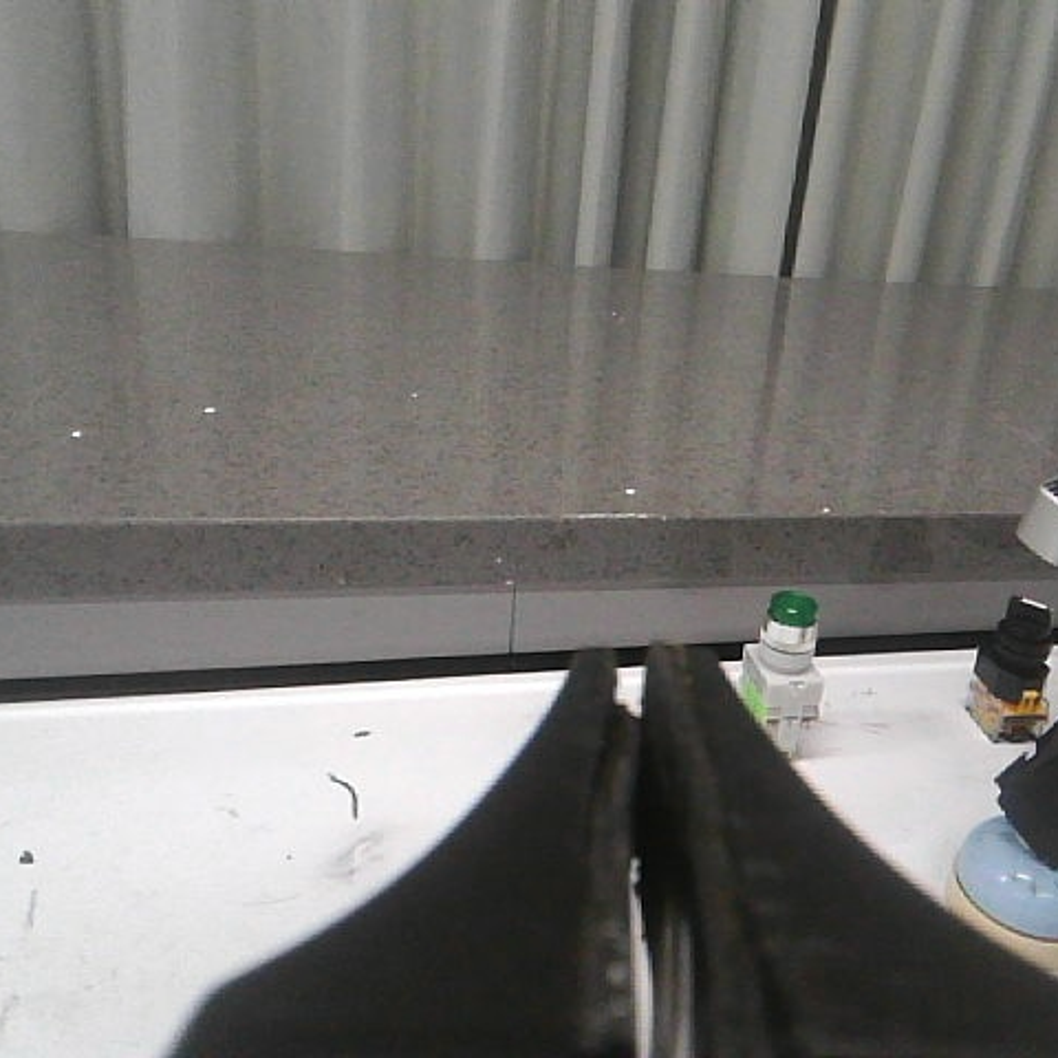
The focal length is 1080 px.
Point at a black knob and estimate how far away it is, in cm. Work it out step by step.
Location: (1019, 668)
Endpoints: (1005, 742), (1013, 599)
Span in pixels = √((1013 - 1005)² + (742 - 599)²) = 143 px
Real span ≈ 7.7 cm
Depth = focal length · real span / span in pixels = 1080 · 7.7 / 143 = 58.2 cm
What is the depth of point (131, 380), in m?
0.69
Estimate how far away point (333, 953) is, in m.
0.06
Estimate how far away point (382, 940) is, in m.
0.07
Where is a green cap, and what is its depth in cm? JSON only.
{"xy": [794, 607], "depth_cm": 52.4}
